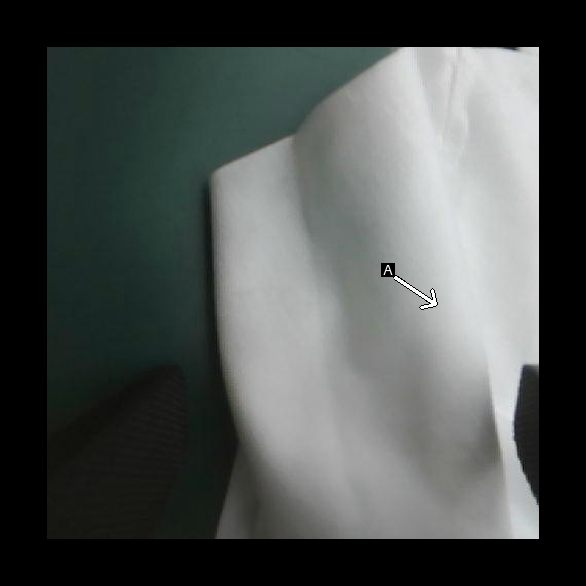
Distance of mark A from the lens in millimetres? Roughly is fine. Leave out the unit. 115
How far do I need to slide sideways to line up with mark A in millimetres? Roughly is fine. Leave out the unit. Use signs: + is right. +18
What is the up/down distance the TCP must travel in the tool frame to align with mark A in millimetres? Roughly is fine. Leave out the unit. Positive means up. +23
